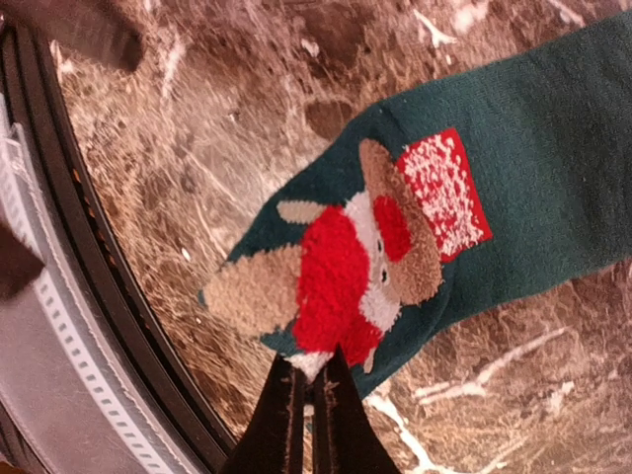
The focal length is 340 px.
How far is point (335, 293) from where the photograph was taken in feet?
0.236

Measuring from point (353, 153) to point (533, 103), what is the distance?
67 mm

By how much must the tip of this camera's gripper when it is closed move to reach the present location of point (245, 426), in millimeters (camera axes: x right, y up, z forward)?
(-35, -75, 86)

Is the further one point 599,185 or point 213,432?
point 213,432

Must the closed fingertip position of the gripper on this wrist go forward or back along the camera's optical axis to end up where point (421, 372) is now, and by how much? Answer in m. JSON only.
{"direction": "forward", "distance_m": 0.048}

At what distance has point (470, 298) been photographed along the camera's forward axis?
0.105 metres

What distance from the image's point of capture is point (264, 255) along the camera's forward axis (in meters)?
0.069

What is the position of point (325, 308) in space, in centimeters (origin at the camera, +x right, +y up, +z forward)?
(0.4, -1.5, 7.1)

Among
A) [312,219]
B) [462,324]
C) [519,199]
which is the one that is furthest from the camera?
[462,324]

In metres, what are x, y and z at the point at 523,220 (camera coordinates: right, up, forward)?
(0.071, 0.006, 0.095)

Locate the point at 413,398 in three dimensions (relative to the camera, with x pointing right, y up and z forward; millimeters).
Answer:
(47, -70, 132)

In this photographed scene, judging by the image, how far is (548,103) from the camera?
3.38 inches

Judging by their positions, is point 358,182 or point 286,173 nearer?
point 358,182

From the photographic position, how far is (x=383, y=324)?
0.092 meters

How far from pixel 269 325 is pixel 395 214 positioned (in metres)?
0.047

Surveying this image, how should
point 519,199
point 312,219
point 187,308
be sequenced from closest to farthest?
point 312,219 < point 519,199 < point 187,308

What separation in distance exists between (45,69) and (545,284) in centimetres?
29.8

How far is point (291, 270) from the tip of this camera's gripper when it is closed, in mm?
26

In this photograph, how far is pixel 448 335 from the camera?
0.121 meters

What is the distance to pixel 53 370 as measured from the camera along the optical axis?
0.749ft

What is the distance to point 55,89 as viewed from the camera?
0.160m

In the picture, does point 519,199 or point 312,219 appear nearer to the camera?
point 312,219

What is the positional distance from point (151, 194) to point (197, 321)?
0.217 feet

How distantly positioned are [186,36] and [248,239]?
0.115 meters

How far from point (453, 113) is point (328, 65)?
0.049m

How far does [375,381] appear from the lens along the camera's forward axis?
3.91 inches

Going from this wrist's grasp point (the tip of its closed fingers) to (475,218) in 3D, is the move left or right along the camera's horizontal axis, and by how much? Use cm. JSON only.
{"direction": "right", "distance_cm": 5.3}
